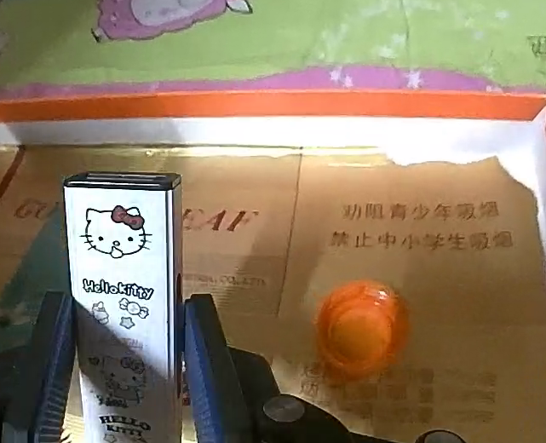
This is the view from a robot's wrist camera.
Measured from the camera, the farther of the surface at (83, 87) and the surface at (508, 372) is the surface at (83, 87).
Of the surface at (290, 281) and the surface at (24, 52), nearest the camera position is the surface at (290, 281).
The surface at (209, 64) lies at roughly 287 millimeters from the camera.
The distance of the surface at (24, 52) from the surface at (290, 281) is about 265 millimeters.
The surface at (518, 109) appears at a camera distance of 201 millimeters.
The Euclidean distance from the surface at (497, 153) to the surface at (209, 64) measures 164 millimeters.
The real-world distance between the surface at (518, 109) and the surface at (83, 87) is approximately 236 millimeters.
